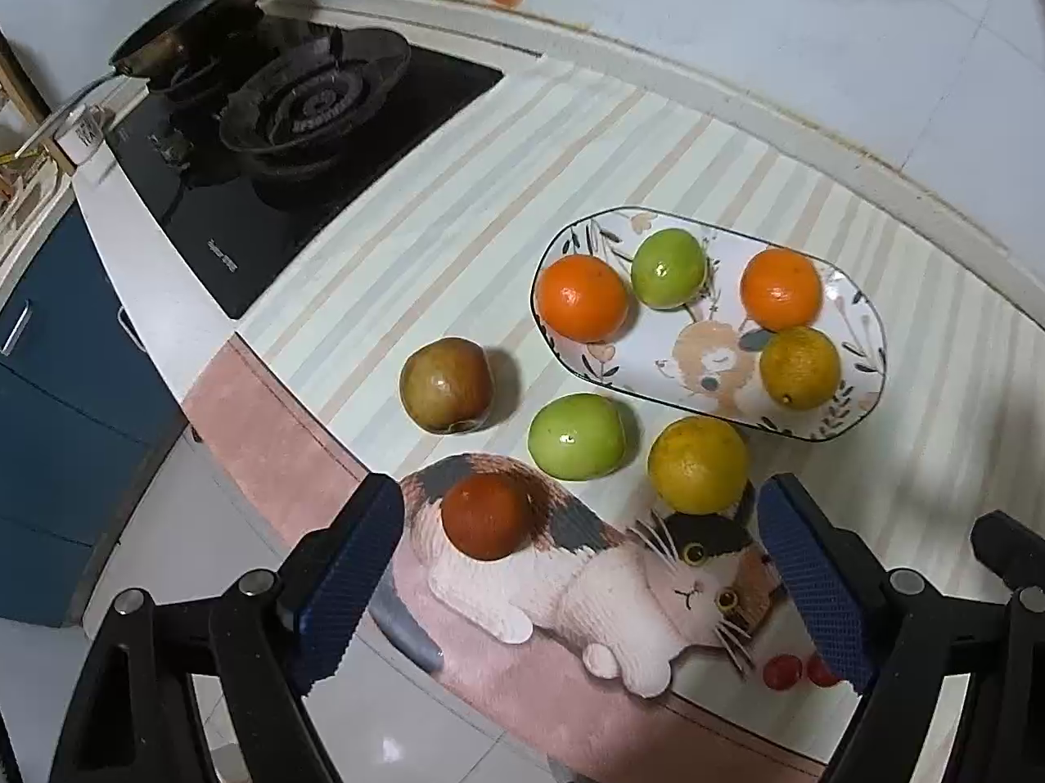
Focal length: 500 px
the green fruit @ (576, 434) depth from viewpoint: 29.7 cm
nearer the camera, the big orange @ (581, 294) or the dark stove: the big orange
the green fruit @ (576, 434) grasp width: 5.9 cm
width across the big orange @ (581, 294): 6.4 cm
